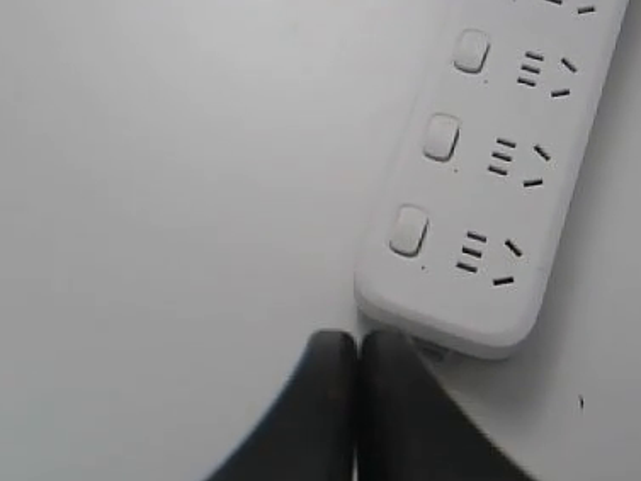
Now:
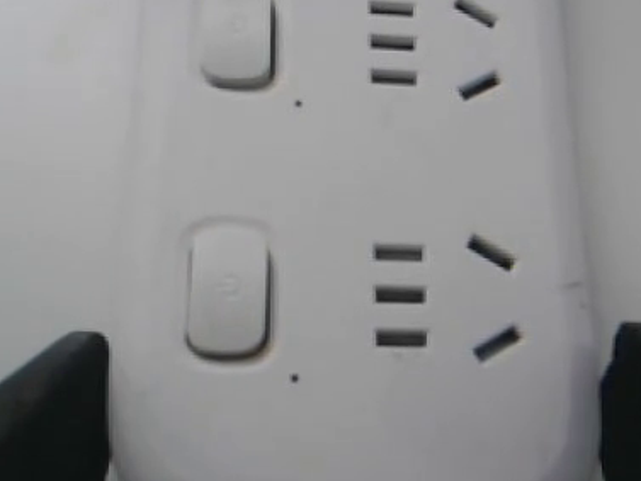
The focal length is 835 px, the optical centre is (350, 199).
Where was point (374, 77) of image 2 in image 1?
[490, 168]
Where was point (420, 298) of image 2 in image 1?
[479, 255]
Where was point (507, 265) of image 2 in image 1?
[518, 254]
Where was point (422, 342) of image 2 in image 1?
[474, 271]
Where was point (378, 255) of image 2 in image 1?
[468, 235]
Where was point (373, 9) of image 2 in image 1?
[499, 141]
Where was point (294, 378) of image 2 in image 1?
[423, 268]
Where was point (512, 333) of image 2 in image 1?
[510, 279]
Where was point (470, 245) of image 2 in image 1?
[506, 243]
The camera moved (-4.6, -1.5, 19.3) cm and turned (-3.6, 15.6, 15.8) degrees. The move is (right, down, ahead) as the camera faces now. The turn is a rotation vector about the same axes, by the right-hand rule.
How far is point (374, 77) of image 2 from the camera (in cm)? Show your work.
Same point in image 1: (490, 168)
Lens distortion: small
Without the rotation = (490, 168) rotated by (3.6, -15.6, -15.8) degrees = (243, 110)
Disparity in x = 243 - 374 = -131 px
Pixels from centre = 243 - 350 = -107 px
Depth = (focal length * move right - pixels from centre * move ahead) / disparity = (835 * (-4.6) - (-107) * 19.3) / (-131) = (-3841 - (-2065.1)) / (-131) = -1775.9 / (-131) = 13.6 cm
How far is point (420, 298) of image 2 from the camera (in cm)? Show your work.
Same point in image 1: (479, 255)
Lens distortion: small
Without the rotation = (479, 255) rotated by (3.6, -15.6, -15.8) degrees = (256, 197)
Disparity in x = 256 - 420 = -164 px
Pixels from centre = 256 - 350 = -94 px
Depth = (focal length * move right - pixels from centre * move ahead) / disparity = (835 * (-4.6) - (-94) * 19.3) / (-164) = (-3841 - (-1814.2)) / (-164) = -2026.8 / (-164) = 12.4 cm
